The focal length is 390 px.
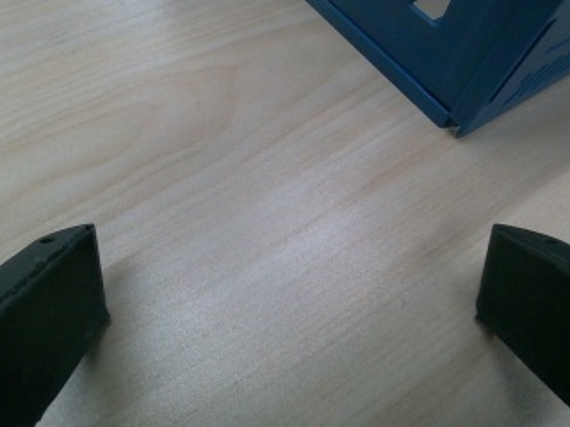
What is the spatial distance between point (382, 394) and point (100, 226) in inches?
3.29

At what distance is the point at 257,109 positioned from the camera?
0.416 feet

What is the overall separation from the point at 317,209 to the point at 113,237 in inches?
2.27

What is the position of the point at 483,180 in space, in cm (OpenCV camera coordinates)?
(5.9, -1.0, 12.1)

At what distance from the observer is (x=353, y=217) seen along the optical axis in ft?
0.36

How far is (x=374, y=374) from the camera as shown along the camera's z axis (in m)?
0.09

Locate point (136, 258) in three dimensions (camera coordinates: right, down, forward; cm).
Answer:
(-4.0, 1.2, 10.0)

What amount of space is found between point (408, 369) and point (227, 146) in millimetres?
79

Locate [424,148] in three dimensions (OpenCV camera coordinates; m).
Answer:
(0.043, -0.020, 0.125)

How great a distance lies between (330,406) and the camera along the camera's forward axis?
0.09m

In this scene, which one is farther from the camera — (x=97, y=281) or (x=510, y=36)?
(x=510, y=36)

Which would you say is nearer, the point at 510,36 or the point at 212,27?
the point at 510,36

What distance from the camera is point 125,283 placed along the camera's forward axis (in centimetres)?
9.7

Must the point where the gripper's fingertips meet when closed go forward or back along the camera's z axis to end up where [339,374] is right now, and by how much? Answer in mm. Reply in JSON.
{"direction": "back", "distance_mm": 21}

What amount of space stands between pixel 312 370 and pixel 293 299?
0.02m

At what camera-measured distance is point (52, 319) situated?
62 mm

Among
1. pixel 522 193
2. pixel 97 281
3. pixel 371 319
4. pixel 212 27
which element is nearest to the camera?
pixel 97 281

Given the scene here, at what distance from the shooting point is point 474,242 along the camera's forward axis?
111 mm

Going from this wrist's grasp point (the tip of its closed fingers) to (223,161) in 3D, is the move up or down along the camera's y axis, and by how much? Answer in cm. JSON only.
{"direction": "up", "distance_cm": 2.2}

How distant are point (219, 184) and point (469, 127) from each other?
78 mm

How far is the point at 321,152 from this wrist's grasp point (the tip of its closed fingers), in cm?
2.9

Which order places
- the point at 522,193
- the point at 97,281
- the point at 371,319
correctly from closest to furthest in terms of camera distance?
the point at 97,281 → the point at 371,319 → the point at 522,193

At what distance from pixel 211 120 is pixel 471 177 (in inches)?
3.23

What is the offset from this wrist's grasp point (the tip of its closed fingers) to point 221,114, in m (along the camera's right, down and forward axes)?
(-0.021, -0.039, 0.012)

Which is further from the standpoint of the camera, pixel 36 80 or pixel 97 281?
pixel 36 80

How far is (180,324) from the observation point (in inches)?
3.68

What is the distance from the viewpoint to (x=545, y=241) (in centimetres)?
7.7
